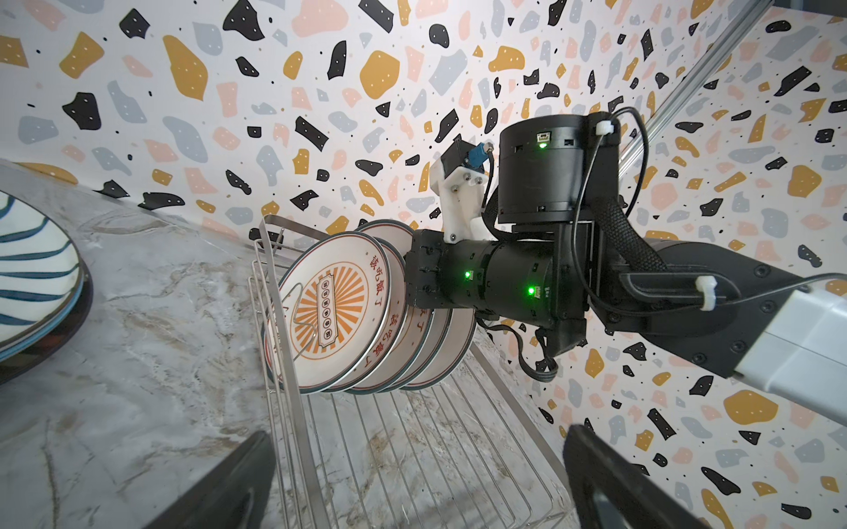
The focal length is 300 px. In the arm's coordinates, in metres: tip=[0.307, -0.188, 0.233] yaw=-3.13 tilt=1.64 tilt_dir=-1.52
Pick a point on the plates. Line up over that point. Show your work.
Plates: pixel (330, 311)
Where the gripper would land: below the picture
Gap right in the picture ≈ -0.035 m
Gap up in the picture ≈ 0.228 m
Picture right, in the arm's axes = (cos(yaw), sin(yaw)) = (cos(-3.13), sin(-3.13)) = (-1.000, -0.012)
Picture up, in the arm's axes = (-sin(yaw), cos(yaw)) = (0.012, -1.000)
Move = gap right × picture right + gap up × picture up = -0.035 × (-1.000, -0.012) + 0.228 × (0.012, -1.000) = (0.038, -0.228) m
New position = tip + move = (0.307, -0.188) + (0.038, -0.228) = (0.345, -0.416) m
Length of the move = √(0.038² + (-0.228)²) = 0.231 m
Lined up to begin with (within 0.02 m)? 0.231 ≥ 0.02, so no
